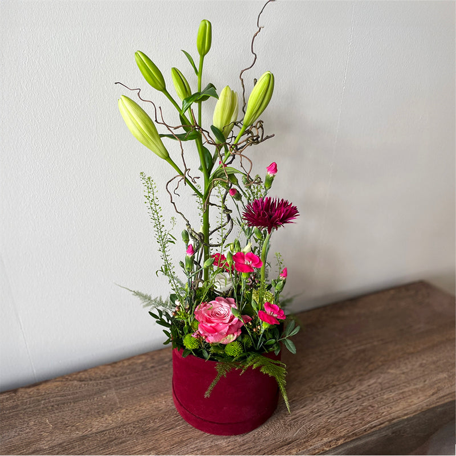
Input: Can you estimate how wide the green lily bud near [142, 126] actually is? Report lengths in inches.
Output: 1.3
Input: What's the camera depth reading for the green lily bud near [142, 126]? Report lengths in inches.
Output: 34.4
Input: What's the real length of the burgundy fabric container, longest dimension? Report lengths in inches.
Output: 6.1
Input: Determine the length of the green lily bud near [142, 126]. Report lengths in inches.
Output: 4.0
